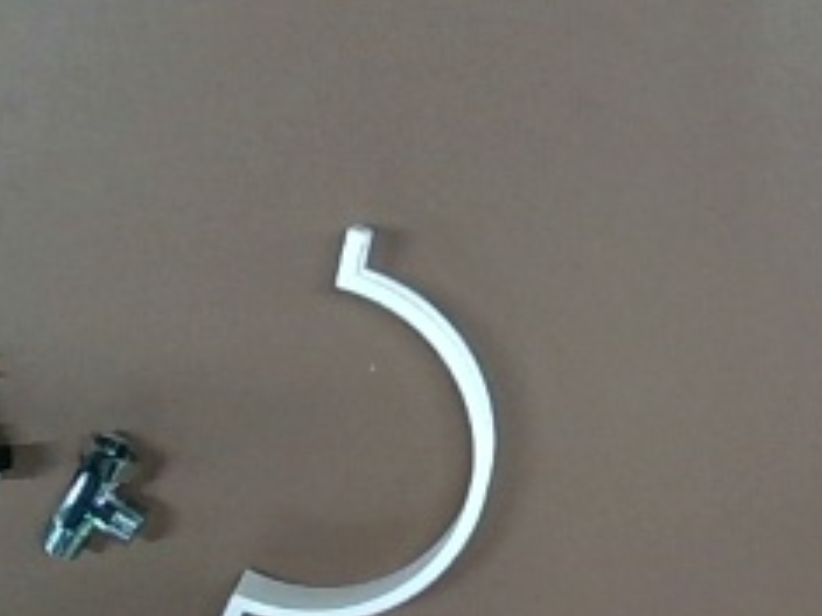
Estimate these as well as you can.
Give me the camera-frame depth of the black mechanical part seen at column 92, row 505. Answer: 61 cm
